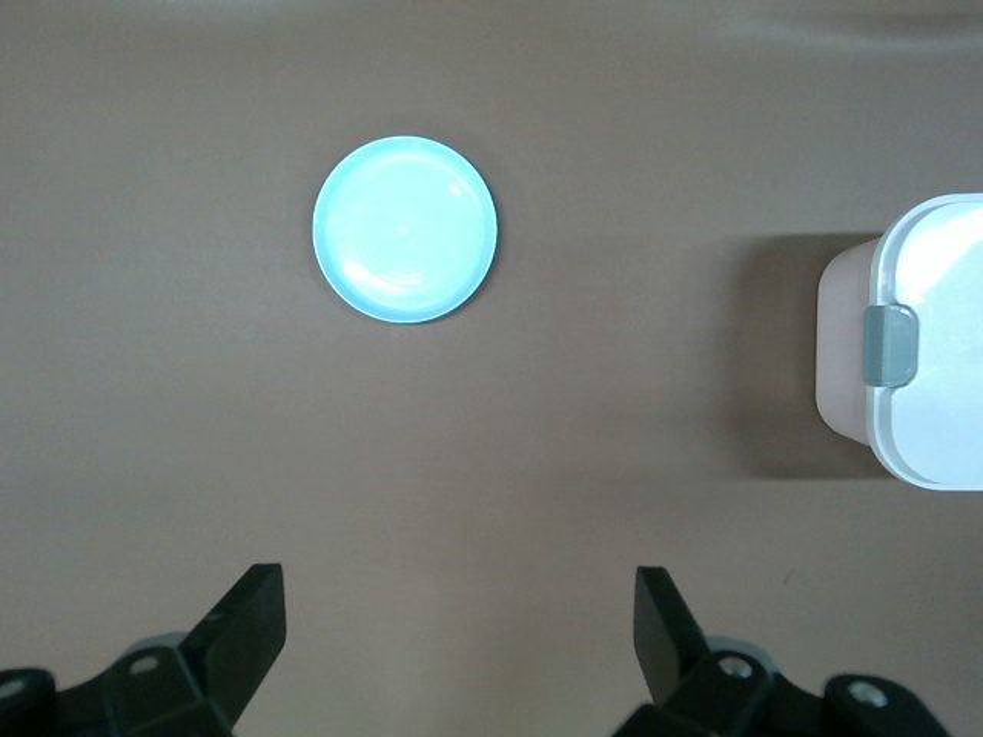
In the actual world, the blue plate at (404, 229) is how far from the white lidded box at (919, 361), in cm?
47.2 cm
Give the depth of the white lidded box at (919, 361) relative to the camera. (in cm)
46.6 cm
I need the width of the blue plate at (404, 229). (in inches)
7.4 in
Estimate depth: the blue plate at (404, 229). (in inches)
24.0 in
